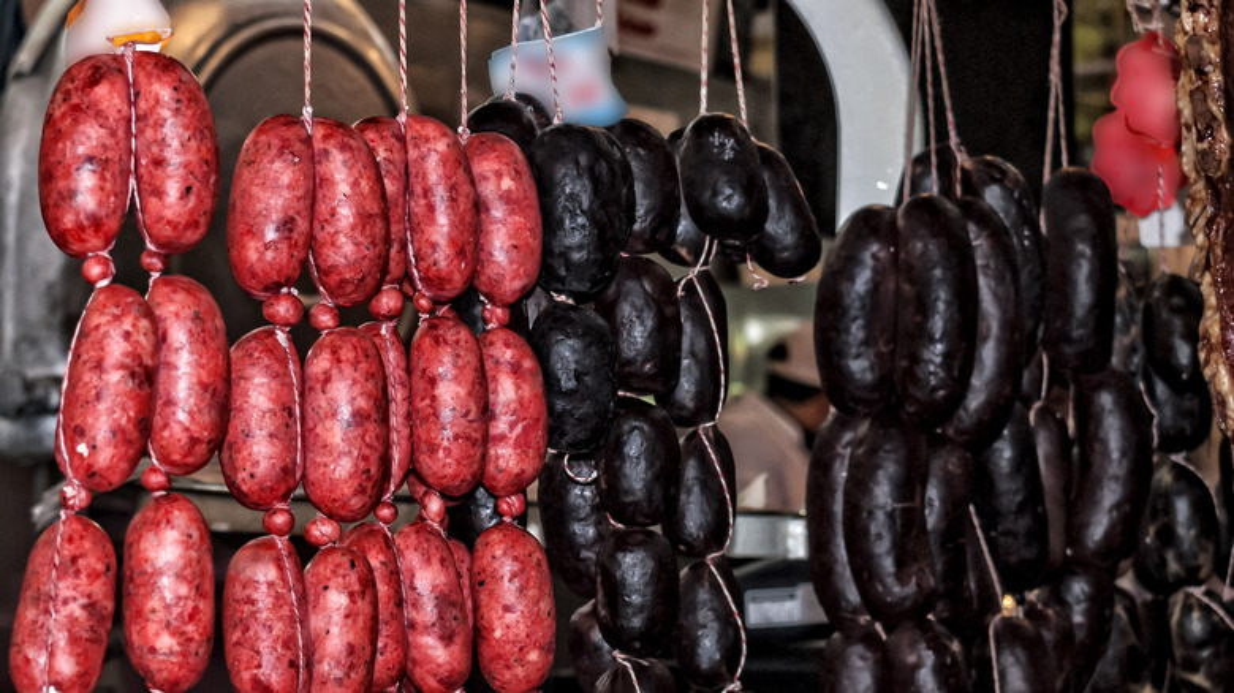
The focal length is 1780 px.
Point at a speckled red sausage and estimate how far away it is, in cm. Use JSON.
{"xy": [108, 390], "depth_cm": 83.9}
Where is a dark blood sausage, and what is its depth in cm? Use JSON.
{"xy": [991, 331], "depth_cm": 109.3}
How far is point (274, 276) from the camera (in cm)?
89.0
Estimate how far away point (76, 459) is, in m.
0.840
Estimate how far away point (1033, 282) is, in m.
1.141
